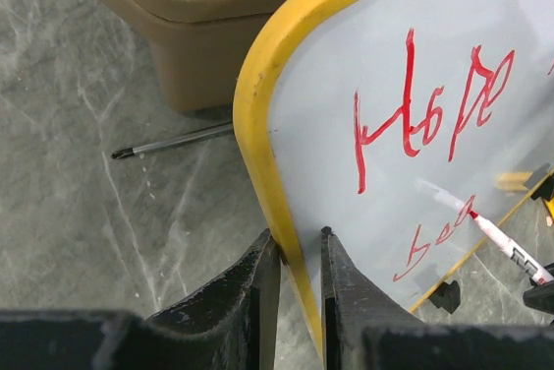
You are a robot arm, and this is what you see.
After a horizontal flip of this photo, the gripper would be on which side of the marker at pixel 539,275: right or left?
right
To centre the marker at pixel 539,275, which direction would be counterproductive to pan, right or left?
left
